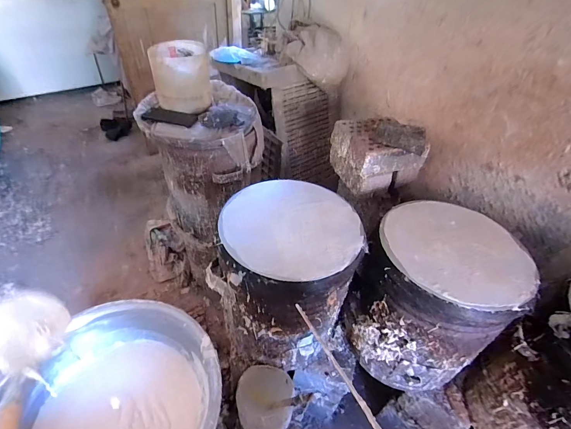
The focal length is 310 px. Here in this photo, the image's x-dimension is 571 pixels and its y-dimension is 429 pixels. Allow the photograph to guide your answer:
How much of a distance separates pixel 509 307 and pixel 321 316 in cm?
42.1

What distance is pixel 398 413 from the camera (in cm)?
108.8

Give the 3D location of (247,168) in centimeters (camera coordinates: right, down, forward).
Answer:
(-12.8, -15.3, 104.4)

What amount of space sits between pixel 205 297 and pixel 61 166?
63.26 inches

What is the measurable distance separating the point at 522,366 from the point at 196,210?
106.0cm

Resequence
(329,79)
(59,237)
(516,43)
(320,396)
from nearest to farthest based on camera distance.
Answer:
(516,43) → (320,396) → (329,79) → (59,237)

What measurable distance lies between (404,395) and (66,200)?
2249 millimetres

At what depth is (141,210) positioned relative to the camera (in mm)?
2052

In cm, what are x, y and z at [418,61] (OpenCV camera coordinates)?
(49.4, -56.6, 117.1)

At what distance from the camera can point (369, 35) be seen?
131.6cm

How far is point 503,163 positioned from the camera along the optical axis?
3.351 ft

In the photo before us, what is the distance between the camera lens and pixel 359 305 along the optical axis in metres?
0.921

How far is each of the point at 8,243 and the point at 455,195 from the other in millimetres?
2327

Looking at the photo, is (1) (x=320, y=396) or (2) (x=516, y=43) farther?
(1) (x=320, y=396)

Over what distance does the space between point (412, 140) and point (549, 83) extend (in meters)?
0.382

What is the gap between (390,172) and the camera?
3.361 ft

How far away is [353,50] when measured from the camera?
139.2 cm

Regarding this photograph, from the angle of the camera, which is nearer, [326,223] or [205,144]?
[326,223]

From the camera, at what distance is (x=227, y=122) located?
1.043 m

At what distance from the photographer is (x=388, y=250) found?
761 mm

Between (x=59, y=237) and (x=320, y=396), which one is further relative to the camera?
(x=59, y=237)

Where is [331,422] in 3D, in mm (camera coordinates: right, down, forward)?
(182, 819, 1176)

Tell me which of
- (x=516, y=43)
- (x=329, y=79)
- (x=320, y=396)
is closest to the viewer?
(x=516, y=43)
